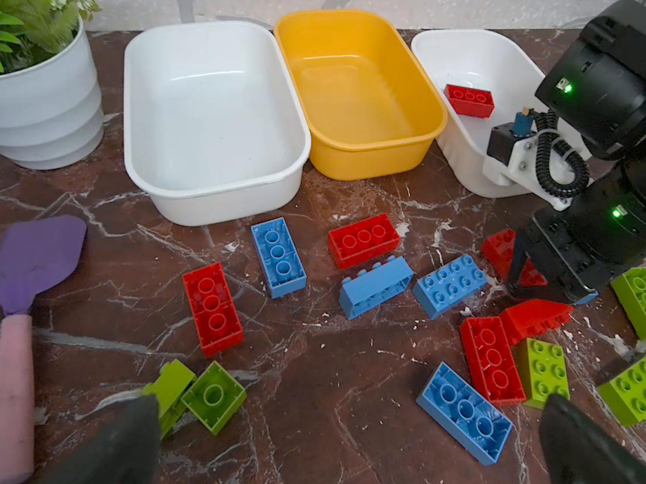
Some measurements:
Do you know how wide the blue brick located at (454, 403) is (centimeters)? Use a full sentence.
The breadth of the blue brick located at (454, 403) is about 3.9 cm.
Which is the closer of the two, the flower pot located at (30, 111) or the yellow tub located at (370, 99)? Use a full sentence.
Between the flower pot located at (30, 111) and the yellow tub located at (370, 99), the one that comes first in depth is the flower pot.
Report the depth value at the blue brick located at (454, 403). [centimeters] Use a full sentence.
The blue brick located at (454, 403) appears at a camera distance of 29.8 cm.
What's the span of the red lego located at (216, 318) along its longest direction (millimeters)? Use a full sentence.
A ruler laid along the red lego located at (216, 318) would read about 68 mm.
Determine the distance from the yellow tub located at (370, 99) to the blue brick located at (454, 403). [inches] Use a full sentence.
Measured in 3D, the distance from the yellow tub located at (370, 99) to the blue brick located at (454, 403) is 14.2 in.
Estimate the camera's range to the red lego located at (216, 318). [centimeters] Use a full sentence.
The red lego located at (216, 318) is at a depth of 30.6 cm.
